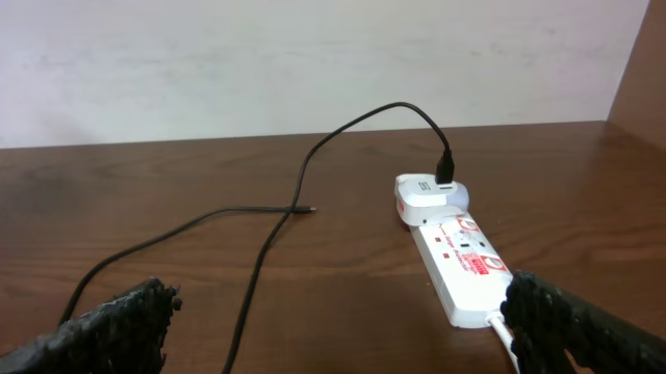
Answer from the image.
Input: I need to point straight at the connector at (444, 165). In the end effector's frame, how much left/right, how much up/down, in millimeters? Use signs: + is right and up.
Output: (115, -53)
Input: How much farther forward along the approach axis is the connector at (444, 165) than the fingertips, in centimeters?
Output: 25.0
